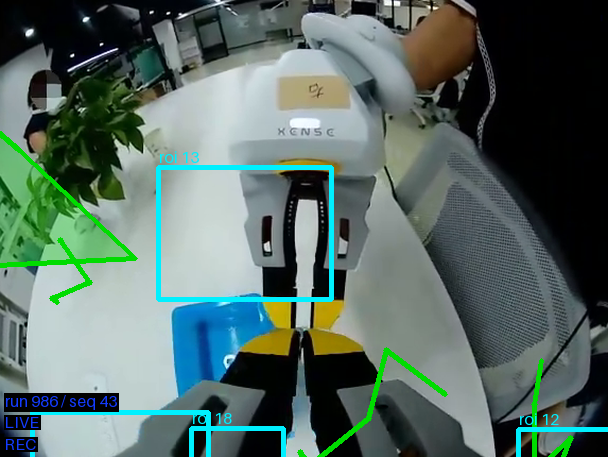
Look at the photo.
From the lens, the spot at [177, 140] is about 59.7 centimeters away.
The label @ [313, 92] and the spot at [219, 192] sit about 39.0 centimeters from each other.
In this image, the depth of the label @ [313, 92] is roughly 7.0 centimeters.
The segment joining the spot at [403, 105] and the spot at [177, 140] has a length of 72.2 centimeters.
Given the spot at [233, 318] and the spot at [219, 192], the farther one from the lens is the spot at [219, 192].
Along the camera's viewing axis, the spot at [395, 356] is 22.4 centimeters out.
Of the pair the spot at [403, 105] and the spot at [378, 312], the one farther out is the spot at [378, 312].
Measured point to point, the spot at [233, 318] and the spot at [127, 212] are 41.5 centimeters apart.
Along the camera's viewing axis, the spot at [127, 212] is 43.1 centimeters out.
